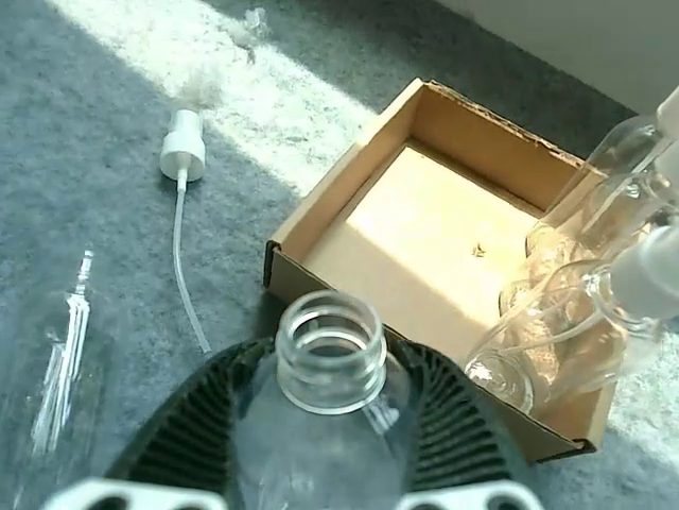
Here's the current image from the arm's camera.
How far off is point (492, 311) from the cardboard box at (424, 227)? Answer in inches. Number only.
2.4

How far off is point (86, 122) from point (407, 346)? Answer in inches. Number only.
9.6

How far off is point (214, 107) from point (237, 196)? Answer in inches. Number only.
2.8

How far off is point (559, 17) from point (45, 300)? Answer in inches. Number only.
15.5

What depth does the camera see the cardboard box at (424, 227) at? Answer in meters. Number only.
0.275

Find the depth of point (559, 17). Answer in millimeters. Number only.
372

